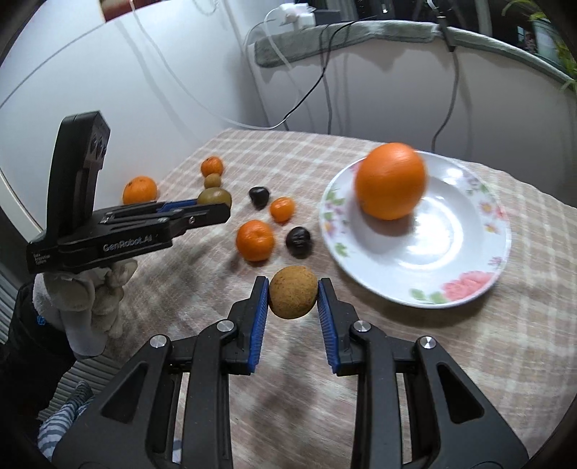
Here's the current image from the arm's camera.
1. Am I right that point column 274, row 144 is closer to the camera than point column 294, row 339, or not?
No.
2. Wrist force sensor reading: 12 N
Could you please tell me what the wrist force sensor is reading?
12 N
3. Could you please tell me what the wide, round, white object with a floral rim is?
It is a plate decorated with flowers around its rim.
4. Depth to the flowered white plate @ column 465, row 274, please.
0.126 meters.
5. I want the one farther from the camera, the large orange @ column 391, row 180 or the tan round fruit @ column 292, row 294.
The large orange.
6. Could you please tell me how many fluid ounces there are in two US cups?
There are 16 US fluid ounces in two US cups.
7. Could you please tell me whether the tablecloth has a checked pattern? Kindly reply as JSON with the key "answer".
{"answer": "yes"}
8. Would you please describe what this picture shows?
A black gripper is holding a small brownish round object over a table with a checked cloth, where several orange and dark round fruits lie near a flowered plate, while another black gripper reaches in from the left.
